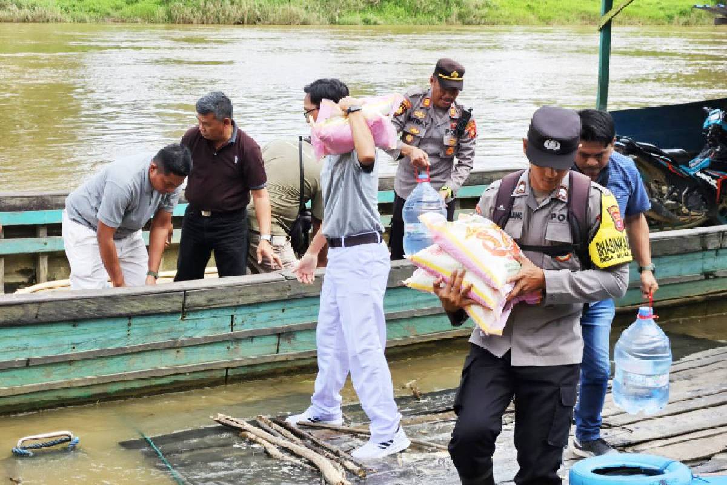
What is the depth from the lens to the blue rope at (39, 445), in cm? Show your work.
Edge pixels: (11, 449), (79, 439)
Real span across the view ≈ 34.2 cm
Span in pixels = sqrt((79 - 11)^2 + (449 - 439)^2) = 69 px
Focal length ≈ 1010 px
Distance = focal length * real span / span in pixels = 1010 * 34.2 / 69 = 500.6 cm
